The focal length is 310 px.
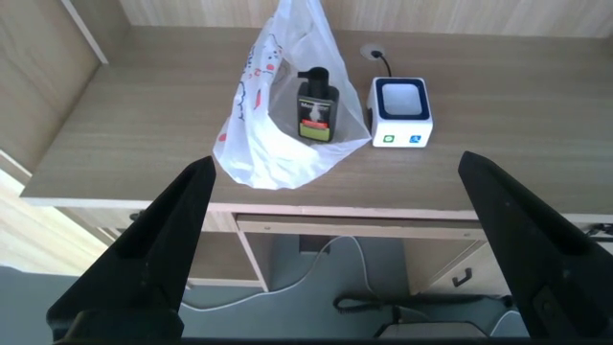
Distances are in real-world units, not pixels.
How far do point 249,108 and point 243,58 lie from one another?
0.959ft

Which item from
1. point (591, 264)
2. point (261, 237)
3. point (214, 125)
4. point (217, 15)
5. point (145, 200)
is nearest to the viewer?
point (591, 264)

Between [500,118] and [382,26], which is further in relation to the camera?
[382,26]

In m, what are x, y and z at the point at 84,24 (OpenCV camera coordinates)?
(-0.407, -0.289, 0.599)

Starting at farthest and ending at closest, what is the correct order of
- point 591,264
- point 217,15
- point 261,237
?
point 261,237, point 217,15, point 591,264

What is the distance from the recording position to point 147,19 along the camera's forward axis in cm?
73.5

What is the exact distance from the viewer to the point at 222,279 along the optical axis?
101.6 centimetres

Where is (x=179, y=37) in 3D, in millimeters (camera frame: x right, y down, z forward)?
(-278, -319, 725)

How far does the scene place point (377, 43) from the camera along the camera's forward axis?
2.351 feet

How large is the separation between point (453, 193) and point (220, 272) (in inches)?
30.52

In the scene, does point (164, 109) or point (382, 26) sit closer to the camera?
point (164, 109)

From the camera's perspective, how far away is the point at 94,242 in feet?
2.509

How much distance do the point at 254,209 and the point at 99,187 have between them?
248 millimetres

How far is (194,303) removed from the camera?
1.078 m

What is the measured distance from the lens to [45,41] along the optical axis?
55.0cm

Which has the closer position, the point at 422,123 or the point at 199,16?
the point at 422,123

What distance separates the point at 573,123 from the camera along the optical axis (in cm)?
58.7

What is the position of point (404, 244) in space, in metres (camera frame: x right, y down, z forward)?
(0.375, 0.244, 1.167)

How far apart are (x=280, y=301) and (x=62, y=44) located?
89.8 centimetres

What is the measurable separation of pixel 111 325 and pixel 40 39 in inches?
26.55

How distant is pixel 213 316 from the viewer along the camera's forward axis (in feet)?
3.463

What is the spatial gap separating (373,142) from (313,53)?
0.204m

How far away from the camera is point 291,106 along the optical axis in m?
0.611
